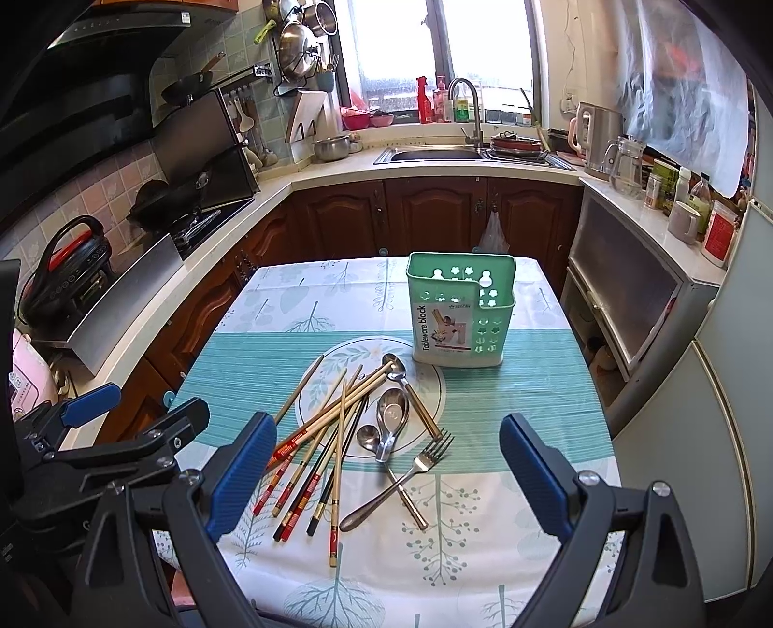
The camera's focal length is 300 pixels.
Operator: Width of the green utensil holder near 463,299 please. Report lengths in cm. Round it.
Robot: Close to 13 centimetres.
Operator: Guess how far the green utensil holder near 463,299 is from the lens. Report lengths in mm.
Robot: Somewhere near 357 millimetres.
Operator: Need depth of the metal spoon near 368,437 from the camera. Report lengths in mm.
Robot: That's 364 millimetres.
